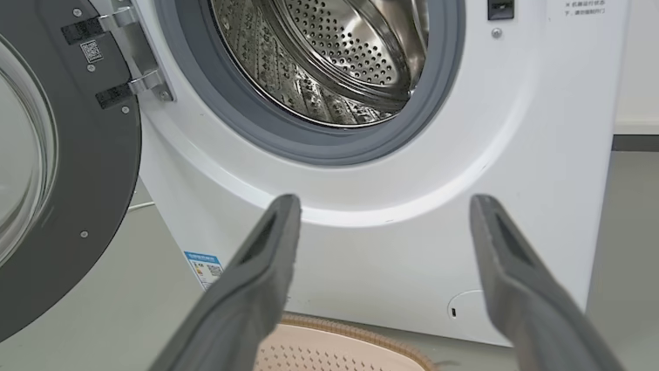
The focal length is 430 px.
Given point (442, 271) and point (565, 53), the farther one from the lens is point (442, 271).
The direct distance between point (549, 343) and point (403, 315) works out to 0.58 meters.
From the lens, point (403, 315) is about 0.62 meters away.
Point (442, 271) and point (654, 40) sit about 0.69 meters from each other.
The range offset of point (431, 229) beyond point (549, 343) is 0.44 meters.
